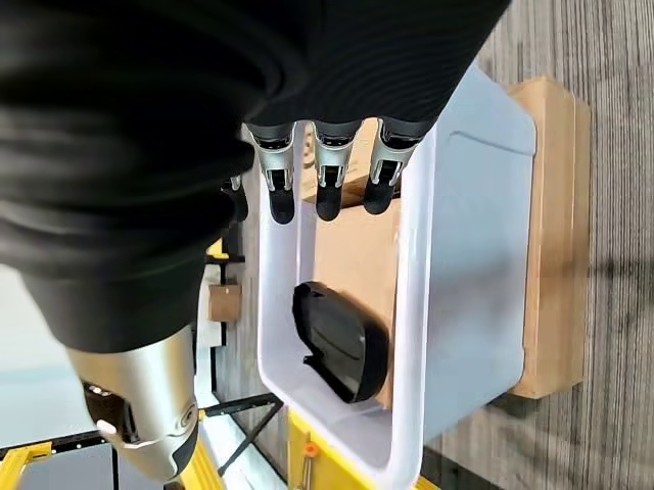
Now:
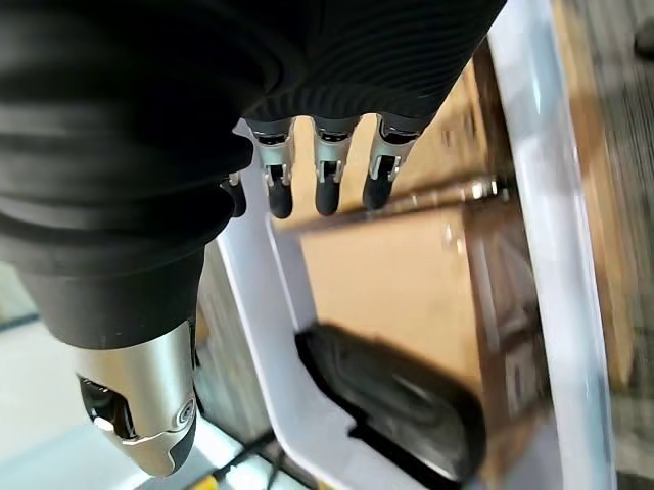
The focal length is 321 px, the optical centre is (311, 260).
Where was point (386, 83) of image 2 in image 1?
on the gripper
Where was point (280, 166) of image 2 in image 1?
on the gripper
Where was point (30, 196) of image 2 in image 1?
on the gripper
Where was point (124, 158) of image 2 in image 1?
on the gripper
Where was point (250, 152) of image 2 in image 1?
on the gripper
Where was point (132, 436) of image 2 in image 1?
on the gripper
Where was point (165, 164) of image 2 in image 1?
on the gripper
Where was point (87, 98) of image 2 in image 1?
on the gripper
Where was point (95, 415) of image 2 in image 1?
on the gripper
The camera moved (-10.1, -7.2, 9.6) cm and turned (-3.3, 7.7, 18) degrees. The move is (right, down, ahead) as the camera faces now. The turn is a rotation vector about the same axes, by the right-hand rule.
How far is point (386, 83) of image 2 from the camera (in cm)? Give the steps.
Match in image 1: it moves with the camera, so can't triangulate
Depth ≈ 7.2 cm
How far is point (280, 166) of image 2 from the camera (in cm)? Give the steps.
Match in image 1: it moves with the camera, so can't triangulate
Depth ≈ 15.2 cm
